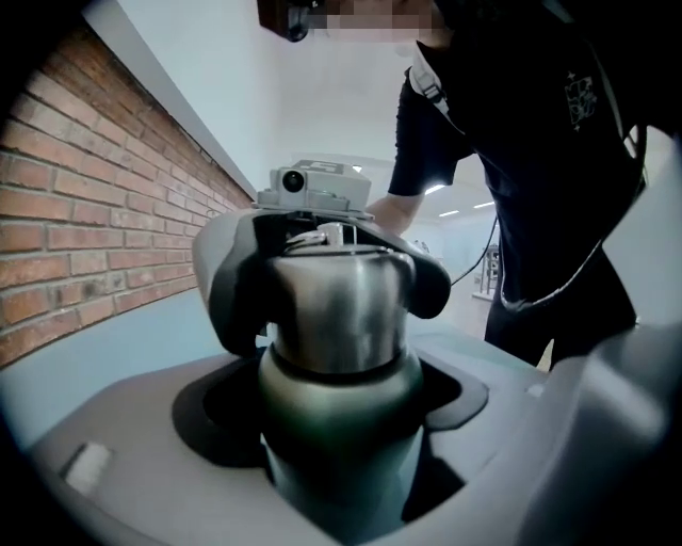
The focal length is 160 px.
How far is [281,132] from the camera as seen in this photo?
4.831ft

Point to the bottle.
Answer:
(338, 428)

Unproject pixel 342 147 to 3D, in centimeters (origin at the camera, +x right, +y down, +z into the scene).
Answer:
(4.5, -150.4, 163.2)

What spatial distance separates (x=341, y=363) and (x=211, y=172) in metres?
1.08

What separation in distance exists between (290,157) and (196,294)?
1.74m

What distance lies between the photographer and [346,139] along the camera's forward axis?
1621mm

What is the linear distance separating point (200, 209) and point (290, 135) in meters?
1.57

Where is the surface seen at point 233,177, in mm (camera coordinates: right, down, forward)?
(-665, -612, 827)

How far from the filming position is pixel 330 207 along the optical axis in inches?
4.91

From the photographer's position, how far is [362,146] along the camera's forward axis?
1.67 metres

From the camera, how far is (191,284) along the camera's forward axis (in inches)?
22.43

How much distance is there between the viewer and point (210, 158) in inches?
23.42

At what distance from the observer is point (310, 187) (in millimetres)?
119

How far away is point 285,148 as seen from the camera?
4.961 feet

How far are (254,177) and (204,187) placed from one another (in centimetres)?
48.1
